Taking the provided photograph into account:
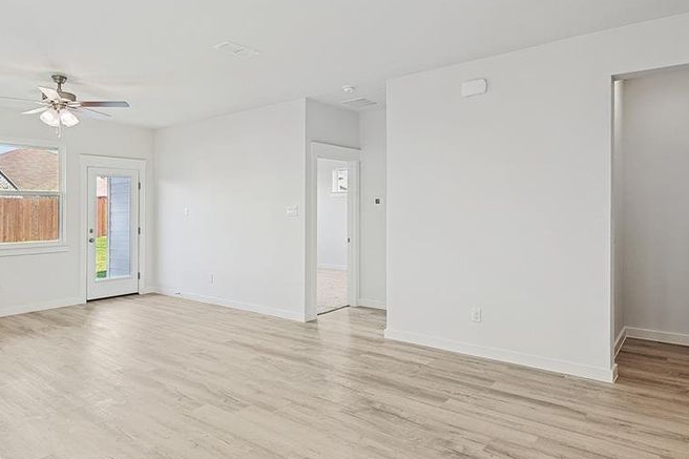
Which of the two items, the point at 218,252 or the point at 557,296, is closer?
the point at 557,296

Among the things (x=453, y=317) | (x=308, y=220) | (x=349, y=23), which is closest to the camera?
(x=349, y=23)

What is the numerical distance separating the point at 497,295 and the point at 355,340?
1570mm

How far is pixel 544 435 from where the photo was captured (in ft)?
9.43

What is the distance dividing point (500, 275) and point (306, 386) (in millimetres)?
1996

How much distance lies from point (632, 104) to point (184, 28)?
15.5 feet

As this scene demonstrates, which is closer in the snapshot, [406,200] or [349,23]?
[349,23]

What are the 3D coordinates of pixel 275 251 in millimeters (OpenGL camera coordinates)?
(-919, -288, -6086)

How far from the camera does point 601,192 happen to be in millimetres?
3710

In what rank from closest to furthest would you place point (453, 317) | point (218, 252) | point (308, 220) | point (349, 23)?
point (349, 23) → point (453, 317) → point (308, 220) → point (218, 252)

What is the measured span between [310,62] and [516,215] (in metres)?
2.39

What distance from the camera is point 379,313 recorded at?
626 cm

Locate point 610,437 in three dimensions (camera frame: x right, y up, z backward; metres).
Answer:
(1.61, -1.26, -2.85)

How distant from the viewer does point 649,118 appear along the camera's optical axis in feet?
16.4

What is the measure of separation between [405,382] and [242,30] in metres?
3.10

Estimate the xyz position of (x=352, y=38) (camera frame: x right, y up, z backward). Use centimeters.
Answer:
(6, 158, -375)

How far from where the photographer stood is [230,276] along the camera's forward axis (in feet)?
21.9

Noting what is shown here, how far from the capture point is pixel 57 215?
21.9 ft

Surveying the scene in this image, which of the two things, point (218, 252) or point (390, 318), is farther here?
point (218, 252)

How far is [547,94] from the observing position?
12.9 ft

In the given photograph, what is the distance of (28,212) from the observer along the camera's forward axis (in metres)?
6.37

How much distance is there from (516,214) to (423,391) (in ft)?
5.75

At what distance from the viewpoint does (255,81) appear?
4922mm
